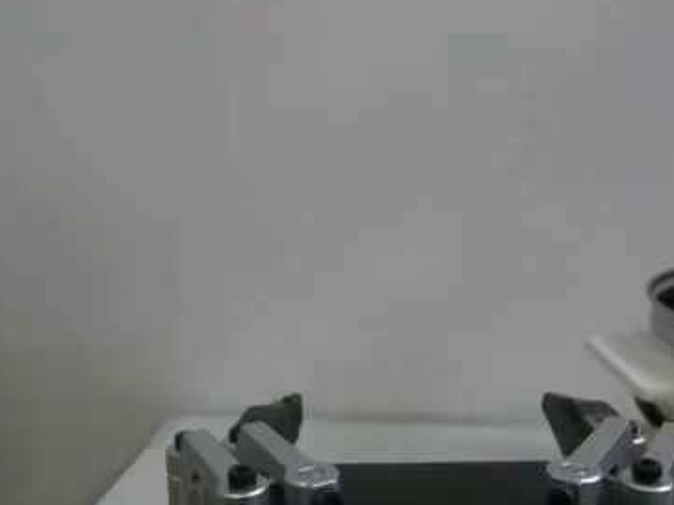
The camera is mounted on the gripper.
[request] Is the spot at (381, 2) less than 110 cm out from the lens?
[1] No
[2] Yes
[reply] 2
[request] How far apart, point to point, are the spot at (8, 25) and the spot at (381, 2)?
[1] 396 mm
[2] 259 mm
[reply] 1
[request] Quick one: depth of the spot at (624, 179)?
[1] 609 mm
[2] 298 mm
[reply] 1
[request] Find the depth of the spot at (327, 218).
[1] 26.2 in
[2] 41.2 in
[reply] 1
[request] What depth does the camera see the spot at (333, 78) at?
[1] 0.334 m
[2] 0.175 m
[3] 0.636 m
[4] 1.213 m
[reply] 3
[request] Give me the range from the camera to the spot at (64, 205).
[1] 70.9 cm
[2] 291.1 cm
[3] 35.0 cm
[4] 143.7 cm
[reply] 1
